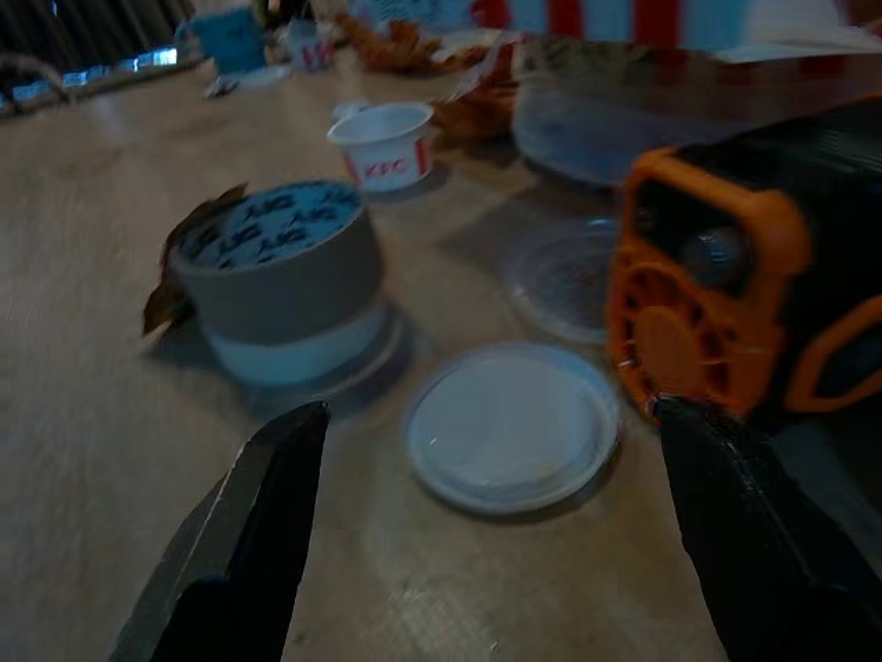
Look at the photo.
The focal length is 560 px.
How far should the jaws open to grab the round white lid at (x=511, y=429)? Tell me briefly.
About 0.070 m across.
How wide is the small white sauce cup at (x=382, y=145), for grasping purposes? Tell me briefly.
0.062 m wide.
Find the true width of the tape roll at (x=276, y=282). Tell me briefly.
0.073 m wide.
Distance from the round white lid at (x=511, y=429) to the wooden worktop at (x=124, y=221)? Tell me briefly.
Roughly 0.360 m in a straight line.
